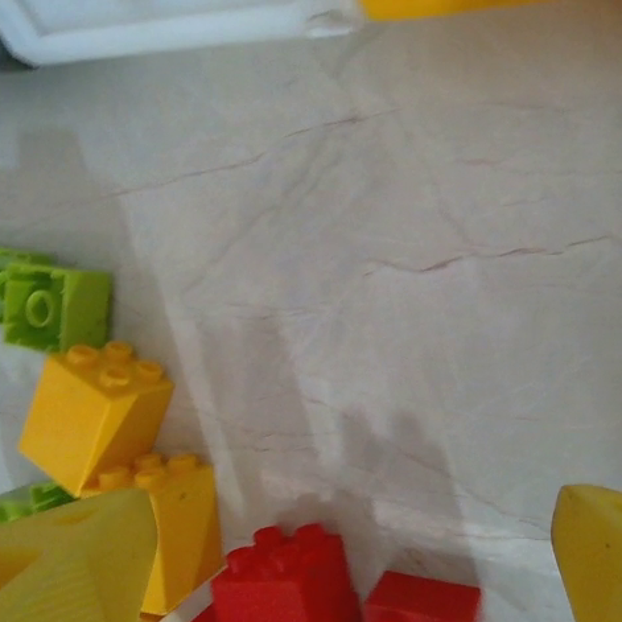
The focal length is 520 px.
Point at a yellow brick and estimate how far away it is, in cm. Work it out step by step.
Pixel: (102, 402)
Endpoints: (66, 489), (122, 342)
Apparent size = √((122 - 66)² + (489 - 342)²) = 157 px
Physical size ≈ 5.4 cm
Distance from the camera = focal length · physical size / apparent size = 520 · 5.4 / 157 = 17.9 cm
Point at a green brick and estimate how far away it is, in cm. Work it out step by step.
Pixel: (57, 307)
Endpoints: (5, 305), (107, 314)
Apparent size = √((107 - 5)² + (314 - 305)²) = 102 px
Physical size ≈ 3.7 cm
Distance from the camera = focal length · physical size / apparent size = 520 · 3.7 / 102 = 18.9 cm
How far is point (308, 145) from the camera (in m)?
0.170
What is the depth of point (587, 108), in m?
0.139
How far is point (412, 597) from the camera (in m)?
0.152
